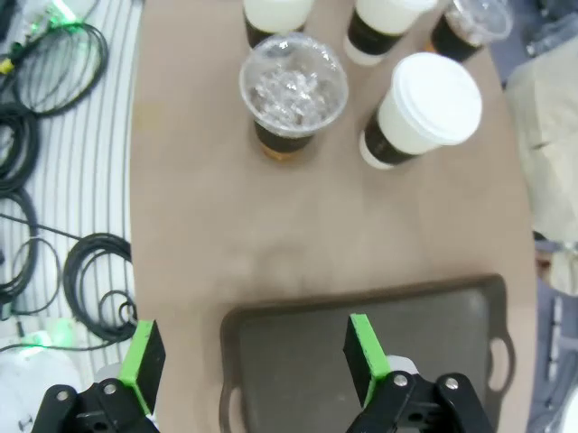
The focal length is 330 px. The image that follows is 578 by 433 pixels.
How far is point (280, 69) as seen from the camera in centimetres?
23.6

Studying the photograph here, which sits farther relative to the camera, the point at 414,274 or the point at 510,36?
the point at 510,36

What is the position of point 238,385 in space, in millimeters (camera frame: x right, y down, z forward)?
(-61, 193, 358)

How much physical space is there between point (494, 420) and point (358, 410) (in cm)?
23.4

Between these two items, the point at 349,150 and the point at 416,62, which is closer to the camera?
the point at 416,62

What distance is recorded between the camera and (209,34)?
404 millimetres

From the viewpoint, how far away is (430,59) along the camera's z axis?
25.2 centimetres

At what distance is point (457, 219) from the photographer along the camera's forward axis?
417 mm

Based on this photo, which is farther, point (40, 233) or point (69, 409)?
point (40, 233)

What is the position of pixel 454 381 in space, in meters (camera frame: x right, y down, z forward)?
(0.051, 0.048, 0.084)

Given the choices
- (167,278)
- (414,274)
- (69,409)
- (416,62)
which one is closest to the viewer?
(69,409)

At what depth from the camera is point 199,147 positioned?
1.279ft

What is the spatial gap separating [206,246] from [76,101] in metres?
0.43

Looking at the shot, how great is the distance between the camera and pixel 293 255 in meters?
0.39

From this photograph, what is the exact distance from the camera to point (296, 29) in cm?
31.9

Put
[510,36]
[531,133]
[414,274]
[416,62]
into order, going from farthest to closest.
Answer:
[510,36] → [531,133] → [414,274] → [416,62]

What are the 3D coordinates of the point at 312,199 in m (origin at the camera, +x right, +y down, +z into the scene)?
(0.027, -0.031, 0.398)

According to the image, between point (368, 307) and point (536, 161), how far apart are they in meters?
0.39

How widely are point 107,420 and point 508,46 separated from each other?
7.683ft

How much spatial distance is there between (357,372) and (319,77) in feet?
0.69

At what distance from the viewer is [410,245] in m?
0.41

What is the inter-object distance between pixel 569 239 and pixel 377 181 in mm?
390

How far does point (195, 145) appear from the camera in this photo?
0.39 metres
